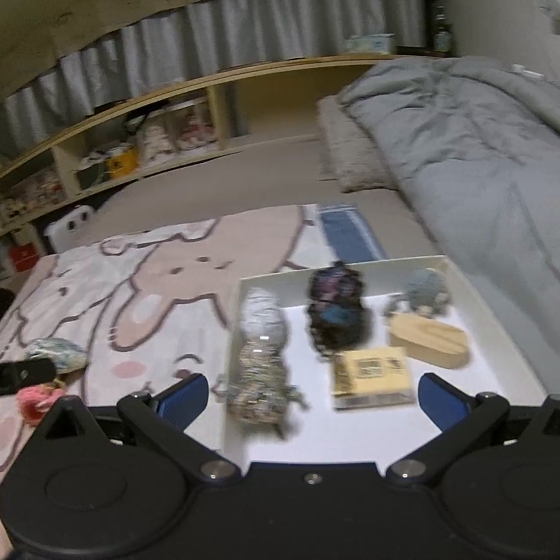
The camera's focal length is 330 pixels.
From the image, the width of the yellow packet is estimated at 7.2 cm.
Going straight from the grey duvet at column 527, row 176 to the grey stuffed toy at column 424, row 292 covers 26.2 cm.
The estimated depth of the yellow packet from the camera is 28.7 cm.
Going straight from the yellow packet at column 372, row 375 to the white tray at column 483, row 356 covers 13.7 cm.
